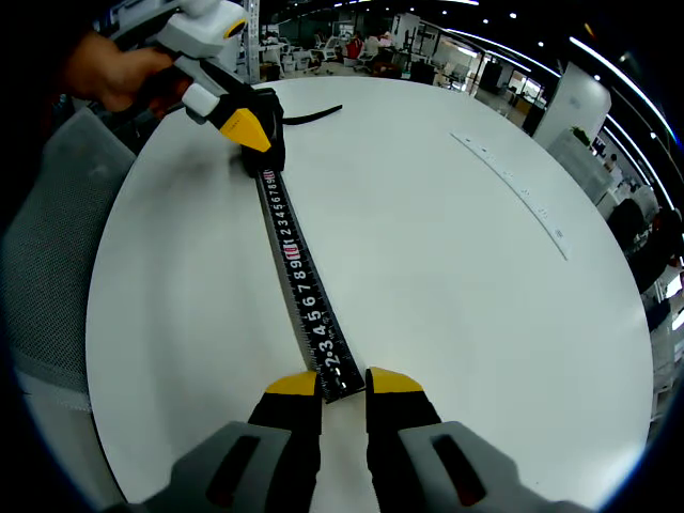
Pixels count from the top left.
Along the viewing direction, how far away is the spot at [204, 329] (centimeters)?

12.7 cm

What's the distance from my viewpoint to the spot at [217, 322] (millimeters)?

131 mm

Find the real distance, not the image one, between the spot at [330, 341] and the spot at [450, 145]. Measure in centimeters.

35.2 cm

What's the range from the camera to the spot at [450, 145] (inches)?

12.1 in

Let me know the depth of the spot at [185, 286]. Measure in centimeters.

14.0 cm

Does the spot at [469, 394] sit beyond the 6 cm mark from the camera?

Yes

